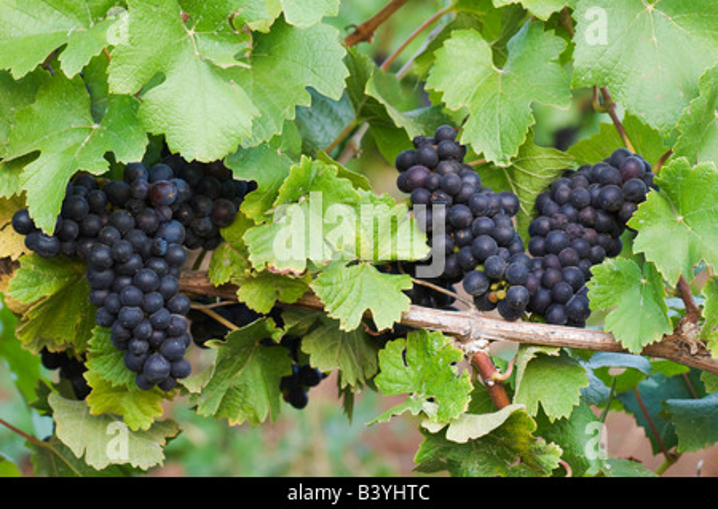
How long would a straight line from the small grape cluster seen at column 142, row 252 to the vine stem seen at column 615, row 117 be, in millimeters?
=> ~322 mm
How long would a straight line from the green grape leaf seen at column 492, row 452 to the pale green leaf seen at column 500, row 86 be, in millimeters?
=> ~228 mm
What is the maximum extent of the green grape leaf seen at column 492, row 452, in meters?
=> ~0.089 m
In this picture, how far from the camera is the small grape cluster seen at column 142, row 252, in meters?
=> ~0.709 m
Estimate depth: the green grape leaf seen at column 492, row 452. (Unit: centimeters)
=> ~73.3 cm
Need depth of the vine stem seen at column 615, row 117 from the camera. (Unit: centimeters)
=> ~79.2 cm
